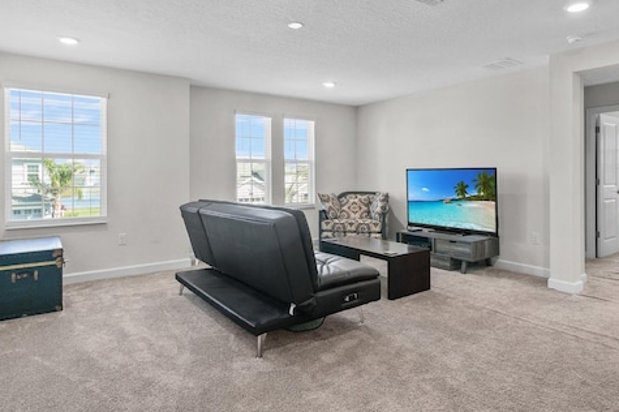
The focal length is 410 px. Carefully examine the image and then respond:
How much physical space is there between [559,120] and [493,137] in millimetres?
1185

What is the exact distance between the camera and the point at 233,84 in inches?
214

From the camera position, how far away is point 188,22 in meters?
3.28

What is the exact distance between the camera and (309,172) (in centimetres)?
670

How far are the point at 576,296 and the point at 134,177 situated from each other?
482cm

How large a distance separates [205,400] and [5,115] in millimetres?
3702

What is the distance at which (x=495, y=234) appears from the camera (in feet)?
15.6

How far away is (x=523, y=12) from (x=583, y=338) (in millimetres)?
2409

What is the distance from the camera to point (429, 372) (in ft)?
8.04

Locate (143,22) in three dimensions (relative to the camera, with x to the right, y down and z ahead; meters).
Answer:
(-1.30, -1.46, 3.28)

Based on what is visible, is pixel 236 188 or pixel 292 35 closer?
pixel 292 35

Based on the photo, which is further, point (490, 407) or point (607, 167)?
point (607, 167)

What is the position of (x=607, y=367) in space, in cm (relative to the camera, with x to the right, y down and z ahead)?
(180, 97, 244)

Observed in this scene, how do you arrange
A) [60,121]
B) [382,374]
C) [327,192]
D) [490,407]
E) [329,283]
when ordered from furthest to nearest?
[327,192] → [60,121] → [329,283] → [382,374] → [490,407]

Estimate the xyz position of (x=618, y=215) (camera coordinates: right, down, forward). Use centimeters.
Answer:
(456, 14, 581)

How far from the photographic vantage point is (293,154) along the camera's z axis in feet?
21.4

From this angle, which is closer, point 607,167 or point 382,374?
point 382,374

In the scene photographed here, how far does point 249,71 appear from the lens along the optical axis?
4753 millimetres

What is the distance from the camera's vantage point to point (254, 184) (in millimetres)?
6160

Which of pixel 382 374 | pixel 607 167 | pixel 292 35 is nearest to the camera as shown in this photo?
pixel 382 374

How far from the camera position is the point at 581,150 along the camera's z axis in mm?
3860

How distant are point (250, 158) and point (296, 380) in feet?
13.5

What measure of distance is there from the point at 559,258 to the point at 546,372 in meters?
1.97
